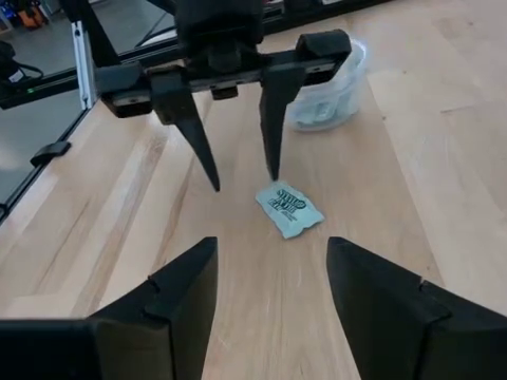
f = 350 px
Where would the round cup be in the camera's coordinate system (x right, y down, z forward)? Give x, y, z in millimeters.
[81, -87, 308]
Determine the vector, in millimeters, from the camera's origin to the green sachet, with components along x right, y down, z forward.
[41, 15, 271]
